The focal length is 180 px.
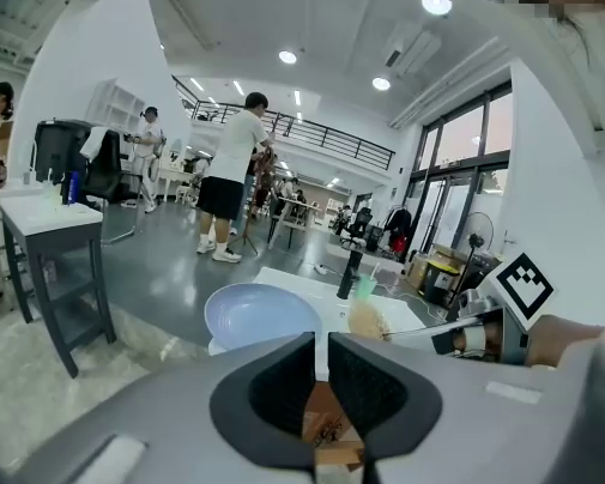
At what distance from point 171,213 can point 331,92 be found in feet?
18.43

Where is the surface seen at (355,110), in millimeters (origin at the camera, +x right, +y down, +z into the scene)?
(1664, -4388, 5127)

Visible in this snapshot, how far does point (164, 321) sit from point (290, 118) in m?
6.39

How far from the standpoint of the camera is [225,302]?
0.38 metres

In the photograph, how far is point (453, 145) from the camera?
10.262ft

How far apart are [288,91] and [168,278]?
252.93 inches

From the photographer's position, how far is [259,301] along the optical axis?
17.33 inches

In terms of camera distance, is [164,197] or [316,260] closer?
[316,260]

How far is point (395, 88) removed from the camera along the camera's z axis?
3.90 meters

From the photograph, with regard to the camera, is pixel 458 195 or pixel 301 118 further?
pixel 301 118

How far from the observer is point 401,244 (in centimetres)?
422.5

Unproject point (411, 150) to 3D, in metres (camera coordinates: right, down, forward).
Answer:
(3.252, -2.834, 4.616)

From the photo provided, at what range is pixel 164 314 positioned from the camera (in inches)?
33.34

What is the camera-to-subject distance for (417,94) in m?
3.75

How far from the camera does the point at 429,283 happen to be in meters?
2.10

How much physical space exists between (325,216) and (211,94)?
6040 mm

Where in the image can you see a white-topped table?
[49,225]
